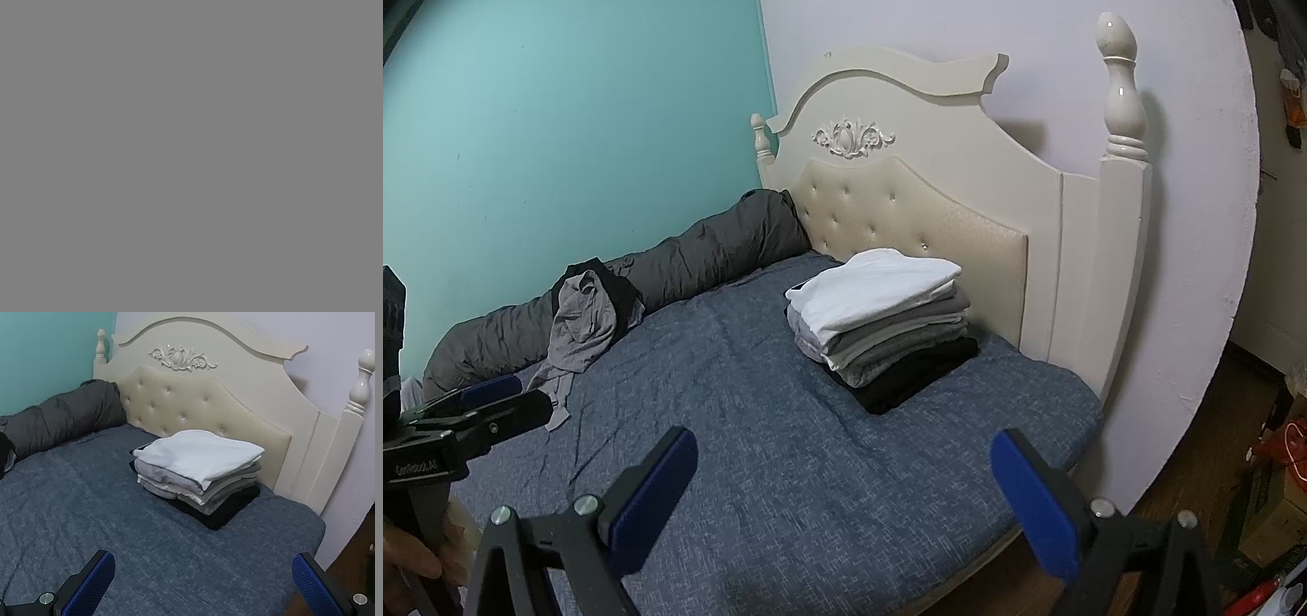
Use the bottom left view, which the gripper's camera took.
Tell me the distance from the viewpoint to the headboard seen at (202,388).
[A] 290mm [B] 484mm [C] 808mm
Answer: C
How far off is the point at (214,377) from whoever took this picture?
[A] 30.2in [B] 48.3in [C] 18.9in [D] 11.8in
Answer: A
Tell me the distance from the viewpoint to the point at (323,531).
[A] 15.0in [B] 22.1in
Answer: B
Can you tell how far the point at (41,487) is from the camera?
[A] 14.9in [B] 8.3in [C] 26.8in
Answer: C
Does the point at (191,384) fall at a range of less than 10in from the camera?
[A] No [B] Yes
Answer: A
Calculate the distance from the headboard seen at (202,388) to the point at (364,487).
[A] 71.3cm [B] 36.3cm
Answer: A
